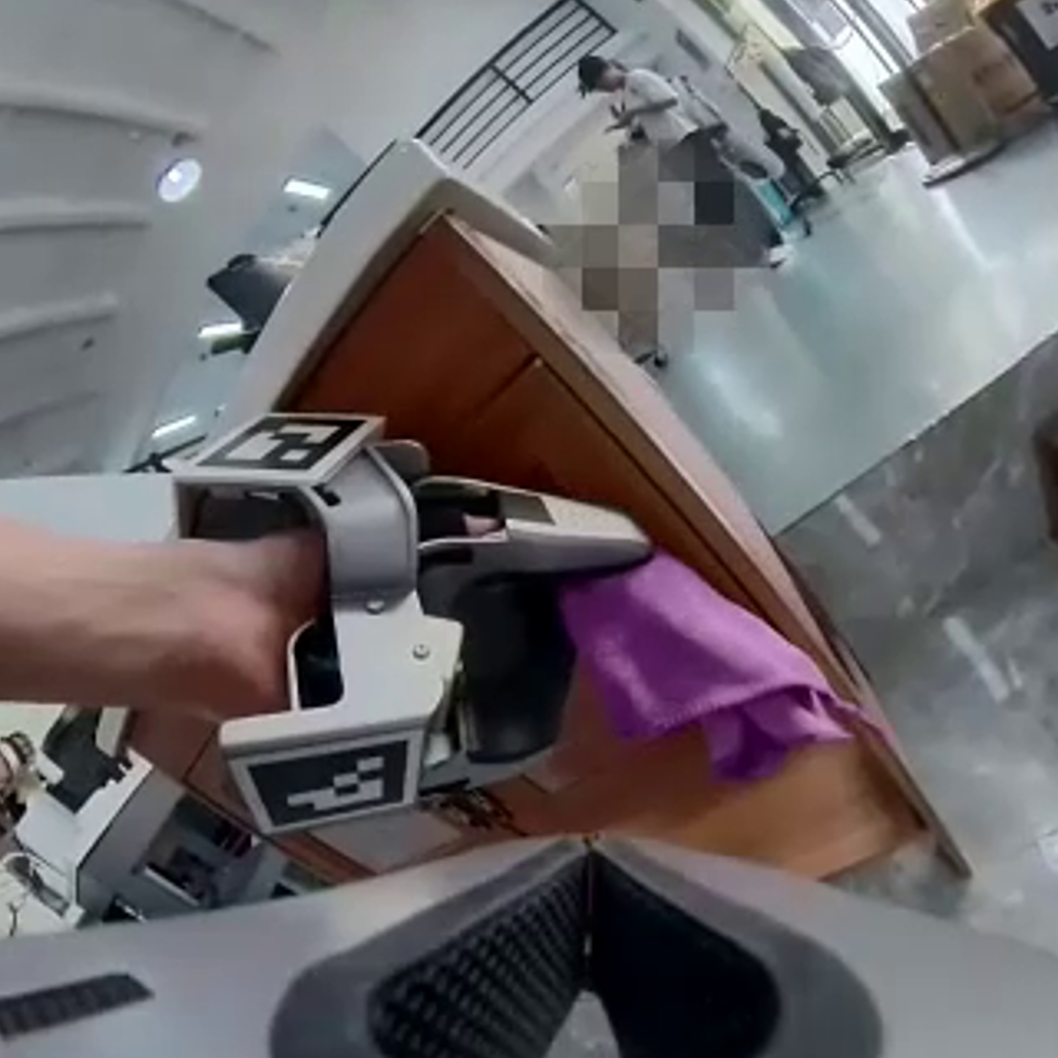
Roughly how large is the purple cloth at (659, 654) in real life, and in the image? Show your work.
Physical span ≈ 12.2 cm
Edges: (567, 589), (794, 750)
Apparent span = √((794 - 567)² + (750 - 589)²) = 278 px
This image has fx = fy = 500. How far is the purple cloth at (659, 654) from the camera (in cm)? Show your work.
Depth = focal length · physical span / apparent span = 500 · 12.2 / 278 = 21.9 cm
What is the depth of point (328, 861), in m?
0.486
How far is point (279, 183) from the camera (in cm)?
433.8
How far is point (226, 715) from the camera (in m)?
0.138
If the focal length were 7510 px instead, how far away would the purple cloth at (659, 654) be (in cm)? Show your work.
Depth = focal length · physical span / apparent span = 7510 · 12.2 / 278 = 329.6 cm
